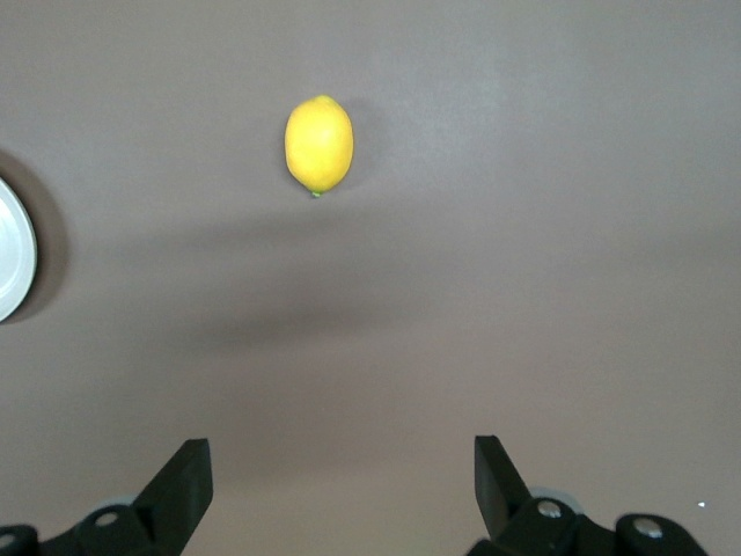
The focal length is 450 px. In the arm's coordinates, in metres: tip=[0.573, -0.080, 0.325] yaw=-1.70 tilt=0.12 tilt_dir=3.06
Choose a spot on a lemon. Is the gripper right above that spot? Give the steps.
Lemon: pixel (320, 127)
Where the gripper would land: (357, 264)
Error right in the picture ≈ -0.029 m
Error up in the picture ≈ 0.135 m
Picture right, in the arm's axes = (cos(yaw), sin(yaw)) = (cos(-1.70), sin(-1.70)) = (-0.129, -0.992)
Picture up, in the arm's axes = (-sin(yaw), cos(yaw)) = (0.992, -0.129)
Move = error right × picture right + error up × picture up = -0.029 × (-0.129, -0.992) + 0.135 × (0.992, -0.129) = (0.138, 0.011) m
New position = tip + move = (0.573, -0.080) + (0.138, 0.011) = (0.711, -0.069) m
Length of the move = √(0.138² + 0.011²) = 0.138 m
Lined up (within 0.02 m)? 0.138 ≥ 0.02, so no
